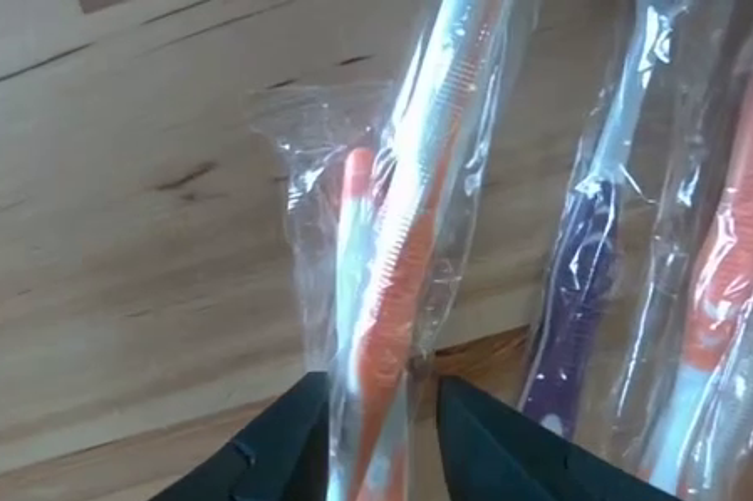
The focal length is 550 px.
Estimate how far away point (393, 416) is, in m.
0.107
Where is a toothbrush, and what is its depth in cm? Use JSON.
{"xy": [582, 262], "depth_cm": 11.0}
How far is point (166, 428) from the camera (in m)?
0.121
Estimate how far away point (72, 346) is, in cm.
11.7
